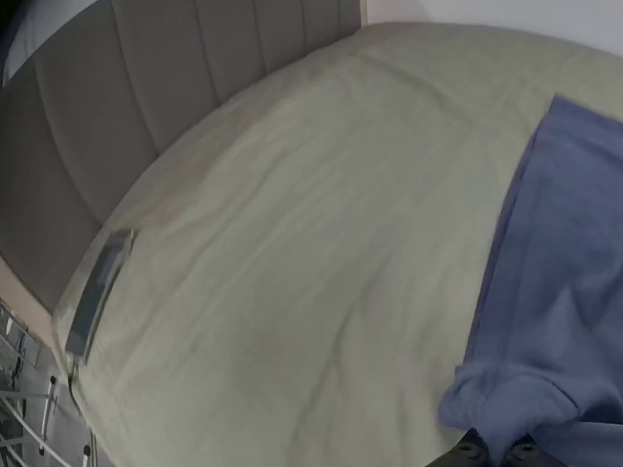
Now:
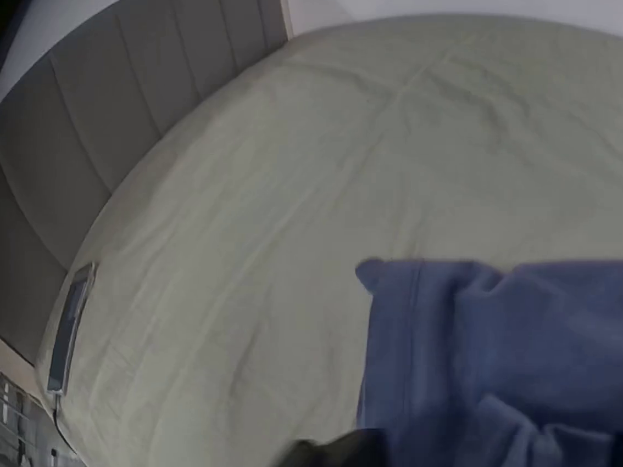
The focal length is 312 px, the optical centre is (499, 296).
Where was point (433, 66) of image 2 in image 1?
[515, 95]
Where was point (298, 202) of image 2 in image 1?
[374, 229]
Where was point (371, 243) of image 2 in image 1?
[449, 296]
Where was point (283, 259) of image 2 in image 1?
[356, 292]
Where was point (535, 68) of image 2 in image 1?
[614, 117]
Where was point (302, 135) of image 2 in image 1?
[379, 150]
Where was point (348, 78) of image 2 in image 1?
[427, 90]
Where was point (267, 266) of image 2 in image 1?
[337, 295]
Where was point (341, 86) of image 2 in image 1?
[420, 100]
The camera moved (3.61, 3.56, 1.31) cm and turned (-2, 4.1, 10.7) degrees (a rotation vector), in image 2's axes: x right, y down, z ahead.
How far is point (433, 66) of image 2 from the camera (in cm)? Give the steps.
In image 1: (515, 95)
Lens distortion: too large to triangulate
Estimated depth ≈ 37.6 cm
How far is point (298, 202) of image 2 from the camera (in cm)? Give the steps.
In image 1: (374, 229)
Lens distortion: too large to triangulate
Estimated depth ≈ 21.0 cm
